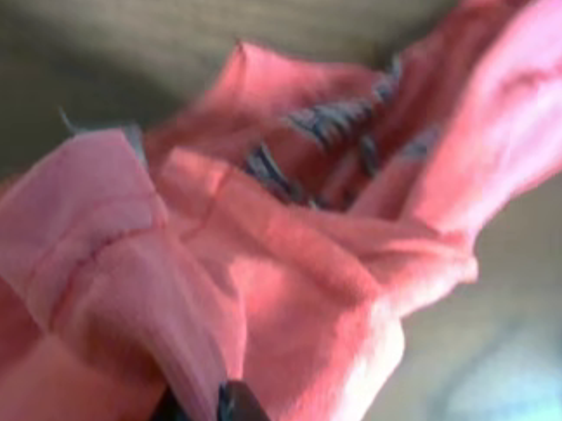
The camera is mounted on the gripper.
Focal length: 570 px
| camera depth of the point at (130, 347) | 3.9 inches |
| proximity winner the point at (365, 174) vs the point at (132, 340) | the point at (132, 340) |
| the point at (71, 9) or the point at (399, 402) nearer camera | the point at (71, 9) |
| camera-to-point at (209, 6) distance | 12.5 inches |
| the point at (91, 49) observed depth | 11.0 inches |
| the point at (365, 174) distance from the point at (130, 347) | 10.2 inches |
